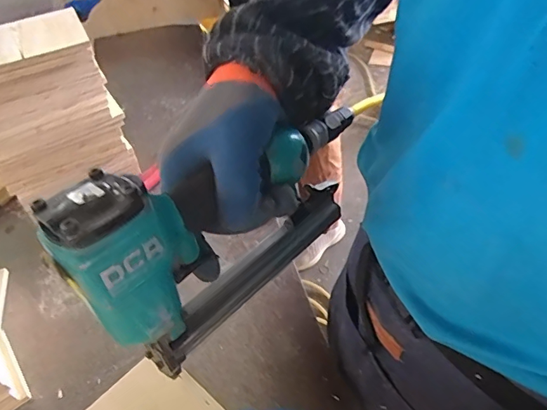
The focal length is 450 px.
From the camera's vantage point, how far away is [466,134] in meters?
0.255

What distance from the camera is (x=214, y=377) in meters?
0.530

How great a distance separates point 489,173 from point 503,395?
7.52 inches

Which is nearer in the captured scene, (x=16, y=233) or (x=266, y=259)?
(x=266, y=259)

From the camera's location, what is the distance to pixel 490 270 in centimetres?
25.8

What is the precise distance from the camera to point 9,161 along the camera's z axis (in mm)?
647

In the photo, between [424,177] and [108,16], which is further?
[108,16]

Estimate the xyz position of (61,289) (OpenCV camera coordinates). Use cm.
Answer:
(-30.9, 12.5, 64.9)

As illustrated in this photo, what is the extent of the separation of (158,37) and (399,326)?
1.043m

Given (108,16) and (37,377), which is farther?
(108,16)

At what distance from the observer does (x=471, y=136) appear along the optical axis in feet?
0.825

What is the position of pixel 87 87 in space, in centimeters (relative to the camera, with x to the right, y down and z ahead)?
(-25.7, -15.9, 64.9)

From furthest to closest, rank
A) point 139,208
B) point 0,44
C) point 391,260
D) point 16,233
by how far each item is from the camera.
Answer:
point 16,233 → point 0,44 → point 391,260 → point 139,208

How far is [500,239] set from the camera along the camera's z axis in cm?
24.2

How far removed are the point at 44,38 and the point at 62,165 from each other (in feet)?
0.589

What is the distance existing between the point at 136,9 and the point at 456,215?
112.8 cm

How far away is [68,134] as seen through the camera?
669 mm

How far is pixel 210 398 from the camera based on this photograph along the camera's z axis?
33.7 centimetres

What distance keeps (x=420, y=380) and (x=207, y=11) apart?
1.110 meters

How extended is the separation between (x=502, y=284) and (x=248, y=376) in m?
0.366

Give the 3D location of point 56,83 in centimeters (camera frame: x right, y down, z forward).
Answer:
(-28.8, -15.8, 62.3)

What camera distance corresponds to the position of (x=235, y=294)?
13.80 inches

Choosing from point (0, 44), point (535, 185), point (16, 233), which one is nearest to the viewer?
point (535, 185)
